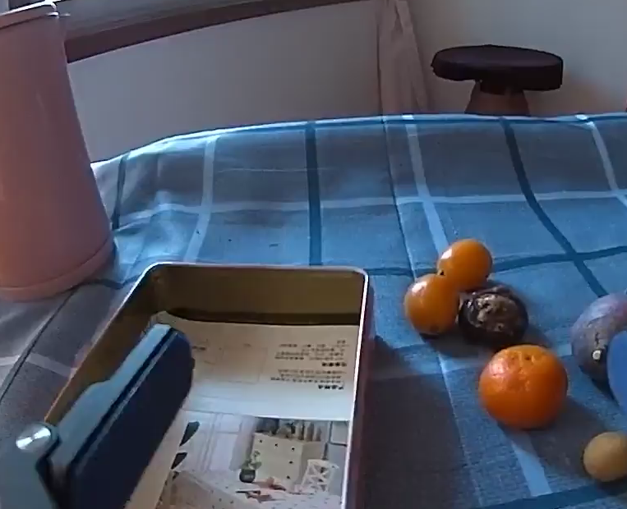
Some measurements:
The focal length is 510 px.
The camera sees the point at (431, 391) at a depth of 27.5 centimeters.
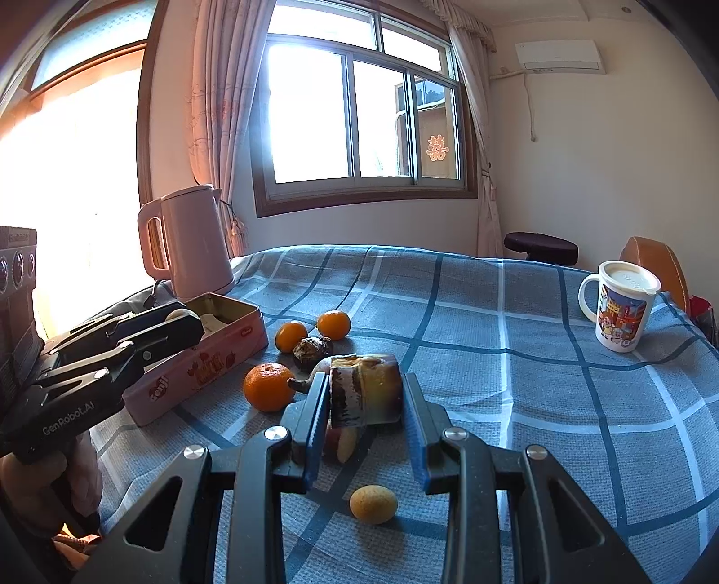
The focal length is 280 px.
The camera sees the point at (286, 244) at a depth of 131.2 centimeters.
